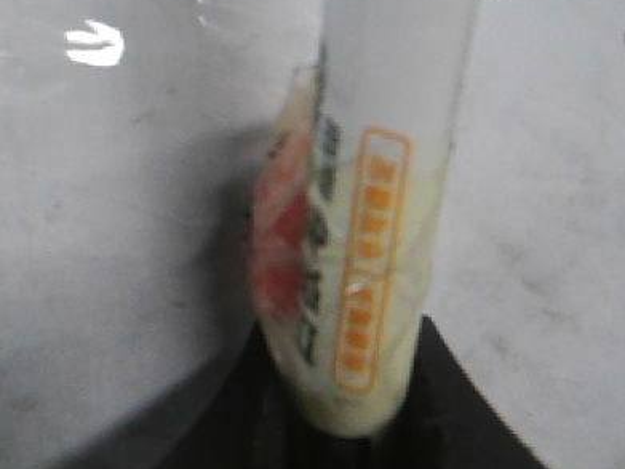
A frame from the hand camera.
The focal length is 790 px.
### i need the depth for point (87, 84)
4.2 in

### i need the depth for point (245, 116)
4.6 in

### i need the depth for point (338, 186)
3.1 in

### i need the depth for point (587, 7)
5.7 in

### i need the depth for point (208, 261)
4.8 in

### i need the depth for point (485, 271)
5.9 in

